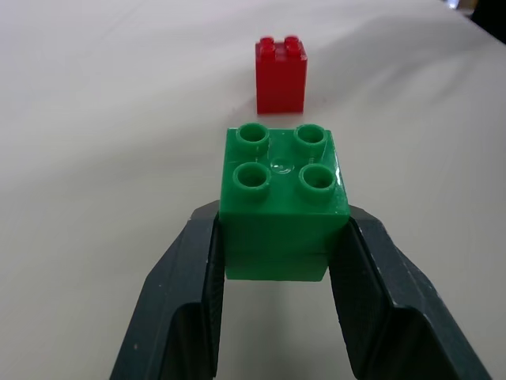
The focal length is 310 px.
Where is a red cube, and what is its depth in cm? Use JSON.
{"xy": [280, 73], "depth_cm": 20.7}
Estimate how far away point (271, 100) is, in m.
0.220
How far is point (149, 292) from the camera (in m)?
0.062
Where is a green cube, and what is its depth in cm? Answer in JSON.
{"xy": [283, 207], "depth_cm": 7.8}
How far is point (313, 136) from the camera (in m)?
0.095
